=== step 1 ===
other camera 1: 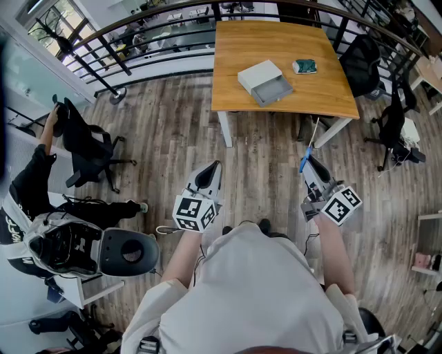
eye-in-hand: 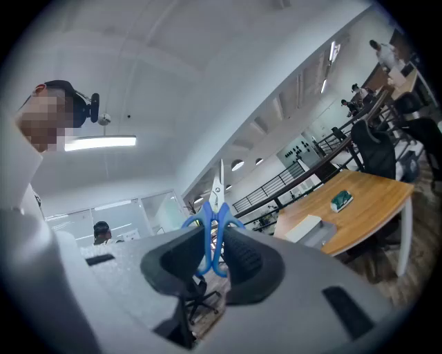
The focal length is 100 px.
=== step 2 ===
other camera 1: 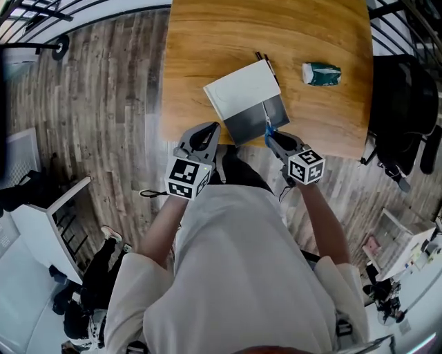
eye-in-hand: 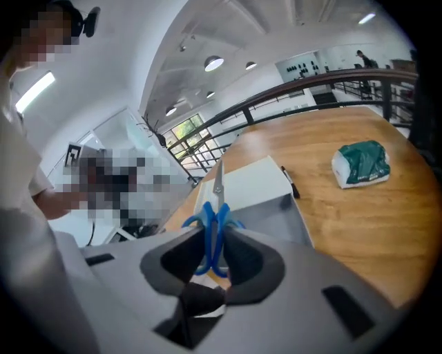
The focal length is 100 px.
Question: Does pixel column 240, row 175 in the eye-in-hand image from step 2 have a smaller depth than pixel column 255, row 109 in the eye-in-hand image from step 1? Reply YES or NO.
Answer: YES

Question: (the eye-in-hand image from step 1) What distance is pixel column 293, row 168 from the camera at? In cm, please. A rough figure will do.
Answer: 579 cm

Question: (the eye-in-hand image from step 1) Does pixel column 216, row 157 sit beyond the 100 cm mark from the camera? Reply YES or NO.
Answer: YES

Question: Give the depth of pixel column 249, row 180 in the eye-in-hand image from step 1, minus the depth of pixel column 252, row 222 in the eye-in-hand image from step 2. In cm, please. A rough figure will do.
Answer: 707 cm

